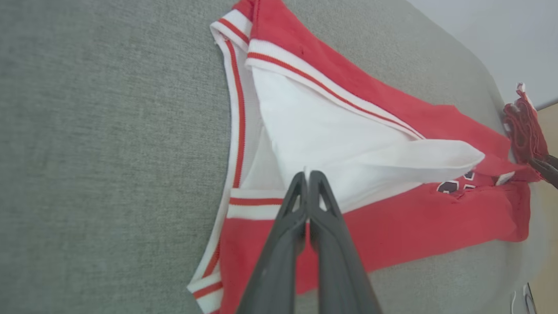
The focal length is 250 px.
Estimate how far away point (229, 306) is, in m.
0.124
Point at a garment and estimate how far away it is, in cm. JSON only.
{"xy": [406, 201], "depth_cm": 21.3}
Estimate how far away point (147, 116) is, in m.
0.127
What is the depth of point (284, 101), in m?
0.167
